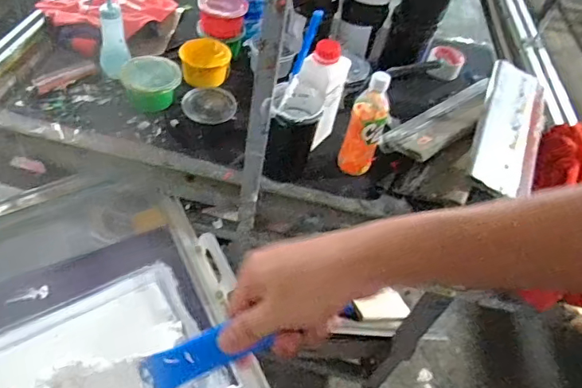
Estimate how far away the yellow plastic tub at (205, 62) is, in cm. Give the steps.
Endpoints: (178, 57), (231, 57)
Actual size ≈ 12.0 cm
Size in the image = 231 − 178 = 53 px
Focal length ≈ 470 px
Distance from the camera = focal length × actual size / size in the image = 470 × 12.0 / 53 = 106.4 cm
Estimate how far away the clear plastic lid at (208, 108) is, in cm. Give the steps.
Endpoints: (180, 106), (237, 106)
Actual size ≈ 12.3 cm
Size in the image = 237 − 180 = 57 px
Distance from the camera = focal length × actual size / size in the image = 470 × 12.3 / 57 = 101.4 cm
